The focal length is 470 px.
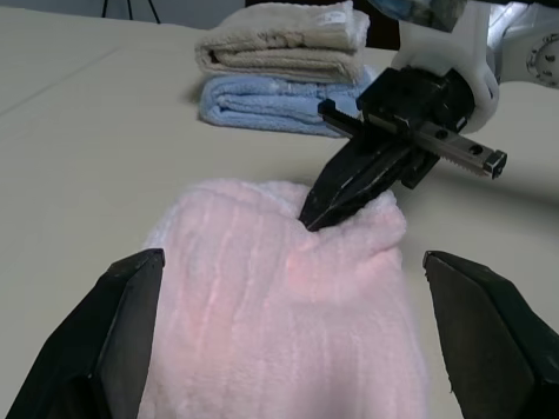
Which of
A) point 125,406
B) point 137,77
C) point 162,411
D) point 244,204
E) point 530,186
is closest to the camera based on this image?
point 125,406

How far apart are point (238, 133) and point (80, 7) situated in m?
1.960

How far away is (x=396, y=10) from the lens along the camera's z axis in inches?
9.01

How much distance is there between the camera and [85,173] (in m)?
0.358

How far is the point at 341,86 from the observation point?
447 millimetres

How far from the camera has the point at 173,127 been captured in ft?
1.414

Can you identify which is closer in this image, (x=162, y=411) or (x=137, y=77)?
(x=162, y=411)

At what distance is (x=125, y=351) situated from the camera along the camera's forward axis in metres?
0.085

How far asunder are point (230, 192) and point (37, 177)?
0.184m

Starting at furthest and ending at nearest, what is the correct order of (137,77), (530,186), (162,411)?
(137,77)
(530,186)
(162,411)

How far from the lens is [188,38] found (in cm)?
65.6

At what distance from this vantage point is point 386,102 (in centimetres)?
26.6

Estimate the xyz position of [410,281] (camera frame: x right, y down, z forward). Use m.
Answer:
(0.079, 0.044, 0.286)

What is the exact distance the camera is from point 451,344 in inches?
4.22

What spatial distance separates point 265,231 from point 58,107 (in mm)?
323

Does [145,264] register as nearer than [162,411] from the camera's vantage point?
Yes

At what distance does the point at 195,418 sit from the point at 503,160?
7.35 inches

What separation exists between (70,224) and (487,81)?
0.275m

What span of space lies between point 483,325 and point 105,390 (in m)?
0.072

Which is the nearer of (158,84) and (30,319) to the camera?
(30,319)

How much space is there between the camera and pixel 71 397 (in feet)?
0.225

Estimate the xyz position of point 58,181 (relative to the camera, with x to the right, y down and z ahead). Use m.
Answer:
(-0.170, -0.021, 0.346)

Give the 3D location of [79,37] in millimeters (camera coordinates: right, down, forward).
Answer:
(-285, -246, 647)
